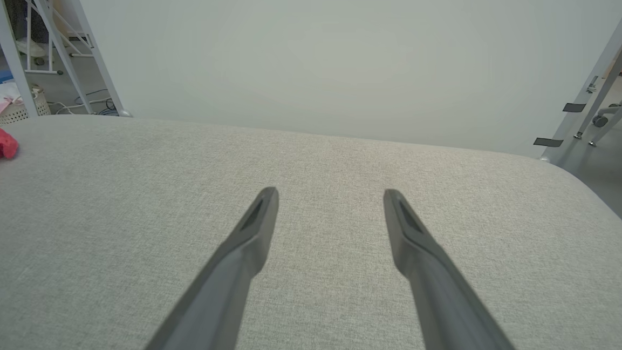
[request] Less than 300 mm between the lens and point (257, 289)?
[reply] Yep.
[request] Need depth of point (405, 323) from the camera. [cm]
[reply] Approximately 20.6 cm.
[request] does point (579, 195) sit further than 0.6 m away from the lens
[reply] Nope.
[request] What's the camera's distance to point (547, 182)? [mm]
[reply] Approximately 365 mm.
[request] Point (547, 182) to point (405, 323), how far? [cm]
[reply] Approximately 33.2 cm.
